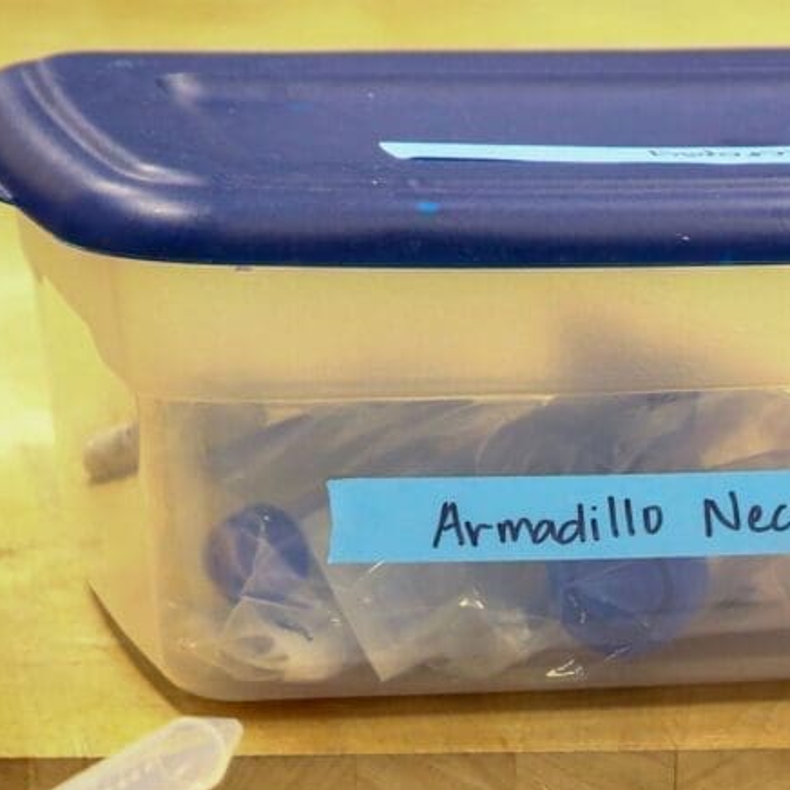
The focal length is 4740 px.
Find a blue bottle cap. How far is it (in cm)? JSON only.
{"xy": [627, 602], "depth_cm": 106.4}
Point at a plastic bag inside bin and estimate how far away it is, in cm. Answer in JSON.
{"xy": [488, 606], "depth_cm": 106.2}
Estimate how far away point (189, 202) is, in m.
0.990
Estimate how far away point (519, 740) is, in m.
1.046
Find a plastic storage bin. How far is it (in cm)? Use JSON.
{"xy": [749, 354], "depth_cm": 103.9}
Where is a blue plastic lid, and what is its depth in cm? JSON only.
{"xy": [734, 154], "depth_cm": 107.4}
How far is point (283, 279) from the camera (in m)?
1.004
